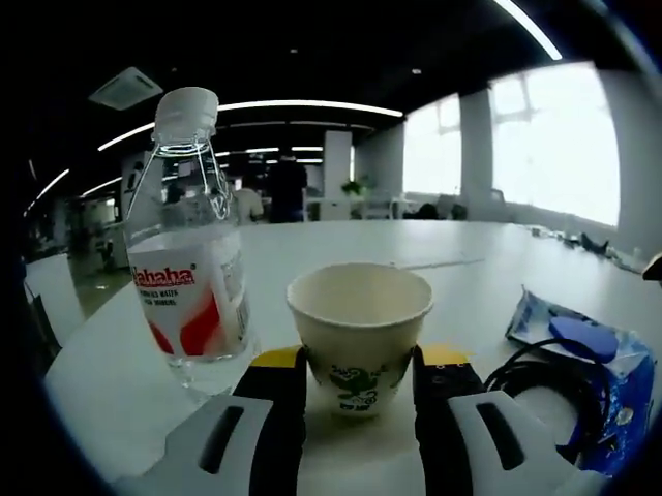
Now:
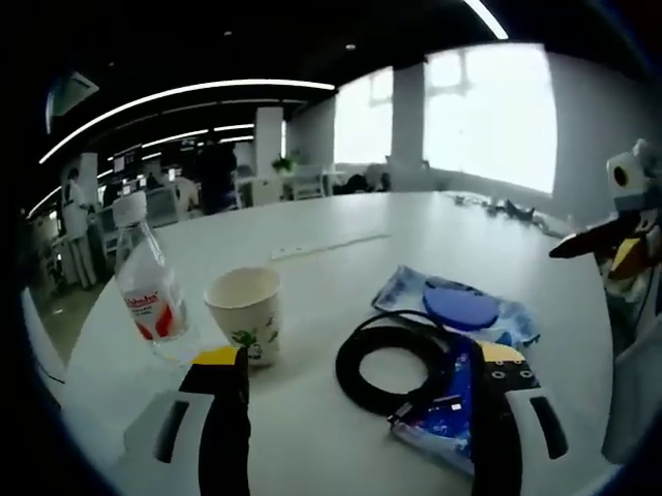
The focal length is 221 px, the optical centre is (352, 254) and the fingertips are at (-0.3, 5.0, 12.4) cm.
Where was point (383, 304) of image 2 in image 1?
[518, 334]
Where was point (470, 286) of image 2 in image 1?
[585, 316]
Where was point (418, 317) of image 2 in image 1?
[559, 349]
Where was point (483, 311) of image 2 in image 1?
[608, 341]
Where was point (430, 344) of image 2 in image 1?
[576, 381]
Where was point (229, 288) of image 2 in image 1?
[328, 294]
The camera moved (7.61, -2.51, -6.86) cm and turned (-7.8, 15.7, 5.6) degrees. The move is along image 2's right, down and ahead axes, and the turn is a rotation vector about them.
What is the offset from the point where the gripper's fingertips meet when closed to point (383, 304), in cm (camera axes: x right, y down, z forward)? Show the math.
Same point in image 1: (518, 334)
Lens distortion: too large to triangulate
Estimated depth ≈ 26.9 cm
Right of the camera = (x - centre x) · depth / focal length = (383 - 352) · 26.9 / 221 = 3.8 cm
Down from the camera = (y - centre y) · depth / focal length = (304 - 254) · 26.9 / 221 = 6.1 cm
From the fingertips = (right, down, depth) - fingertips = (3.8, 6.1, 26.9) - (-0.3, 5.0, 12.4) = (4.1, 1.1, 14.5) cm
Between the fingers? no
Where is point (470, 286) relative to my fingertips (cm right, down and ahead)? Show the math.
Same point in image 1: (585, 316)
Lens distortion: too large to triangulate
Estimated depth ≈ 30.9 cm
Right of the camera ≈ 18.4 cm
Down from the camera ≈ 5.0 cm
From the fingertips = (right, down, depth) - fingertips = (18.4, 5.0, 30.9) - (-0.3, 5.0, 12.4) = (18.7, 0.0, 18.5) cm
Between the fingers? no
